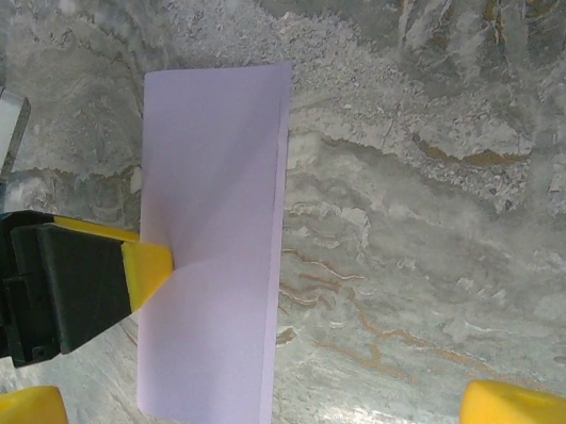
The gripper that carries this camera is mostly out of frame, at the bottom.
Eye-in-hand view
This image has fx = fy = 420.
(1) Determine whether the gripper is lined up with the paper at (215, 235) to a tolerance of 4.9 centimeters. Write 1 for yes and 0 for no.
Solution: 1
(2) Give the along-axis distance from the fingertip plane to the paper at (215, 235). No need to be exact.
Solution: 15 centimeters
